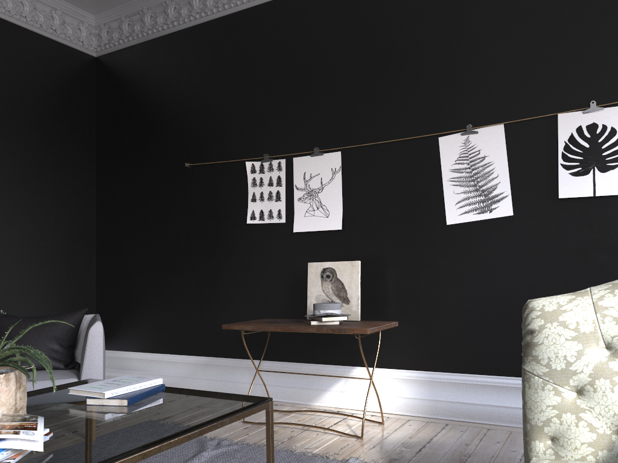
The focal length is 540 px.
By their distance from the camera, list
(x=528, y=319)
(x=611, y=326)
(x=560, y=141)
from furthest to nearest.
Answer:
(x=560, y=141) > (x=528, y=319) > (x=611, y=326)

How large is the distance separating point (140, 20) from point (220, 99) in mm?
1409

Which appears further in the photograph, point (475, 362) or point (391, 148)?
point (391, 148)

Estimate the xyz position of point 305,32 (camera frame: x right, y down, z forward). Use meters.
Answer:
(-0.03, -1.80, 4.60)

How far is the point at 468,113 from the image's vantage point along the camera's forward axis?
389 centimetres

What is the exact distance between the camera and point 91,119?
5.81m

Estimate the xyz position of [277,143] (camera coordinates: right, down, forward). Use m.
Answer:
(-0.27, -0.87, 4.69)

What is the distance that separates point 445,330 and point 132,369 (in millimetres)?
3222

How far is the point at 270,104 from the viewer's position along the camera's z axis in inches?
187

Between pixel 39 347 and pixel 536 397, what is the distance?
3.03 meters

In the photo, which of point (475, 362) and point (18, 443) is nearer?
point (18, 443)

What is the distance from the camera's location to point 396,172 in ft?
13.6

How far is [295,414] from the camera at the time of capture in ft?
13.4

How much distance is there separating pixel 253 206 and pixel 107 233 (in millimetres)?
1908

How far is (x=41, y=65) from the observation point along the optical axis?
5.33 meters

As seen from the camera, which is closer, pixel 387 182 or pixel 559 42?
pixel 559 42

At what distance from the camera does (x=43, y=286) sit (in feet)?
17.1

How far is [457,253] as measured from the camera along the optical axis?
12.7ft

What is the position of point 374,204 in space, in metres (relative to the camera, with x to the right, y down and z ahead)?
(0.52, -0.30, 4.22)

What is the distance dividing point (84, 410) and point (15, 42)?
14.6 ft

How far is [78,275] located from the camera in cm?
556

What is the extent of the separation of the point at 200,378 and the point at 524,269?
118 inches

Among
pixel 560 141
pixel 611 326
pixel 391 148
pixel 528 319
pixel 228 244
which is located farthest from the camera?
pixel 228 244
